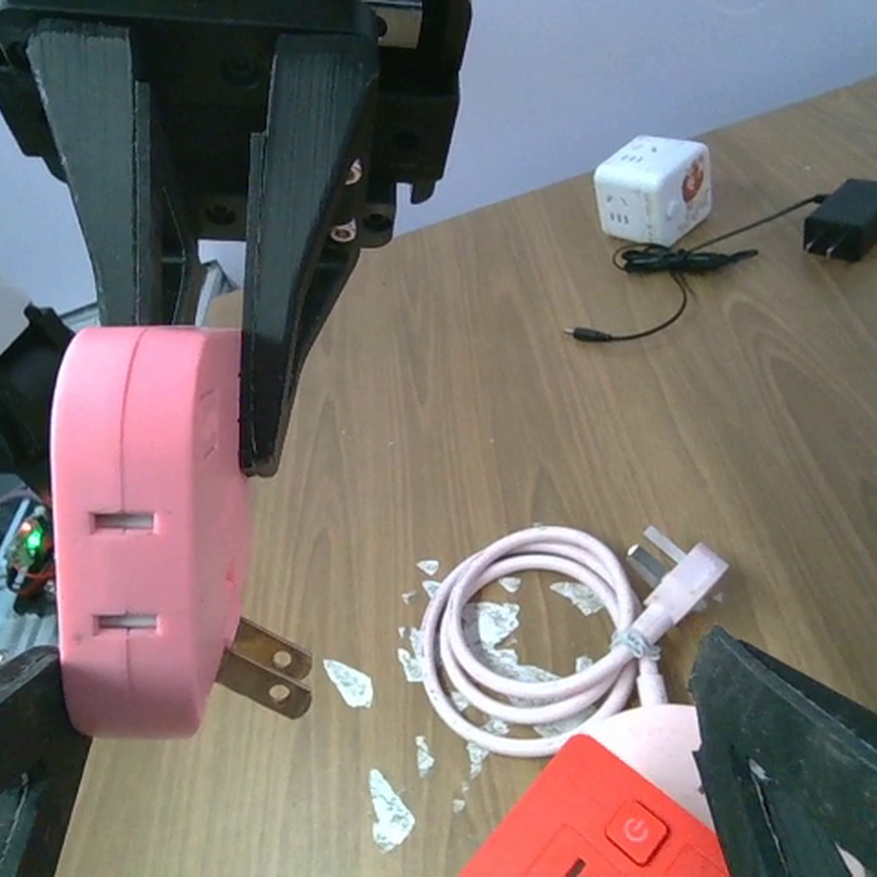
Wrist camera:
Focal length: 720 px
> Depth of the black charger @ <857, 214> from the viewer in mm? Format: JSON
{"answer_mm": 426}
> Is the white cube adaptor's width under 30mm? Format: JSON
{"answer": false}
> I want to know how far the black charger @ <857, 214> is from the white cube adaptor @ <651, 187>. [mm] Format: JSON
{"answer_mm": 122}
